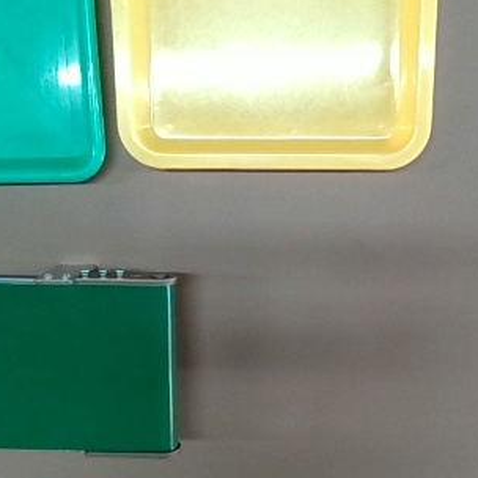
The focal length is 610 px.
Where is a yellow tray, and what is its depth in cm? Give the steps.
Location: (275, 18)
Endpoints: (115, 34), (434, 34)
Apparent size = 434 - 115 = 319 px
Real size ≈ 26.2 cm
Depth = focal length * real size / apparent size = 610 * 26.2 / 319 = 50.1 cm
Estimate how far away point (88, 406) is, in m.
0.523
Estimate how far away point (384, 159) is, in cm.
52.0
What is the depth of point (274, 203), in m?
0.552
